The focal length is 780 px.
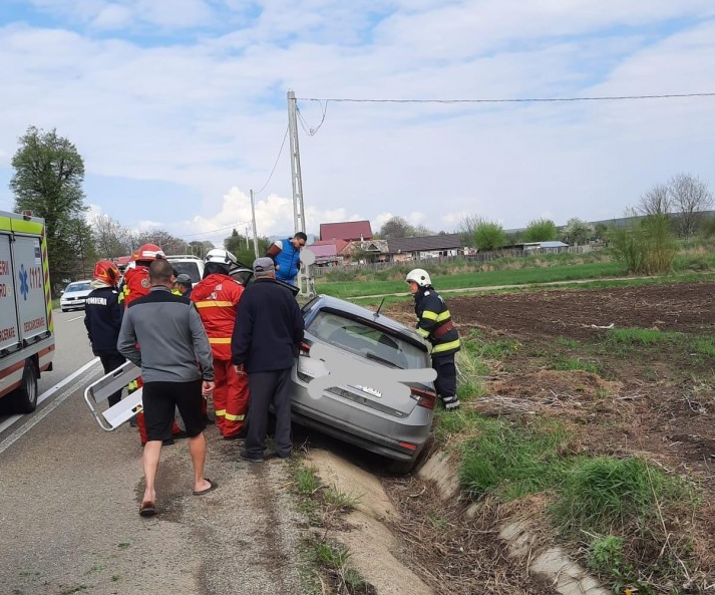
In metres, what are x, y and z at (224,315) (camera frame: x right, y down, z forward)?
(-1.27, 0.17, 7.44)

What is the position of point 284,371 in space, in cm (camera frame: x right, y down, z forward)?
(-65, 65, 689)

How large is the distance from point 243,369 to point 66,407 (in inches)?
159

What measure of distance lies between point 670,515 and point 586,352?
8776 mm

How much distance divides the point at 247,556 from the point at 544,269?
5447 cm

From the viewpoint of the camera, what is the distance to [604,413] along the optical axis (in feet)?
27.6

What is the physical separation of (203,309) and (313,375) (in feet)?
4.11

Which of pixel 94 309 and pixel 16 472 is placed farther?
pixel 94 309

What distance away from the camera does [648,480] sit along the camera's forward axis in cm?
545

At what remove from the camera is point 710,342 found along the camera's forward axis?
44.6ft

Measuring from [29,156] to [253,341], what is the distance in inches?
2615

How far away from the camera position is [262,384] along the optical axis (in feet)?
22.4

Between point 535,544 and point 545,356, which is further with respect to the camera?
point 545,356

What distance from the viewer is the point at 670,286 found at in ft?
103

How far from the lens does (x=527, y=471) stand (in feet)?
21.9

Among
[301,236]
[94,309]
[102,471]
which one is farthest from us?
[301,236]

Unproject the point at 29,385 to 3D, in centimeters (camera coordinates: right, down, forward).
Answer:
(-414, 111, 978)

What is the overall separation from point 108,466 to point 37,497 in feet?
3.20

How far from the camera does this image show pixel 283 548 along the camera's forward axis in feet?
16.1

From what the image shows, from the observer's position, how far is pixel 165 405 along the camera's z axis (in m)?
5.81

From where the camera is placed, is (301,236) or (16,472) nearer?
(16,472)

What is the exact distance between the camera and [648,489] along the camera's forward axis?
535 centimetres

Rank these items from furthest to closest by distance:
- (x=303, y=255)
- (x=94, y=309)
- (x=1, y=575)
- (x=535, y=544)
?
(x=303, y=255)
(x=94, y=309)
(x=535, y=544)
(x=1, y=575)
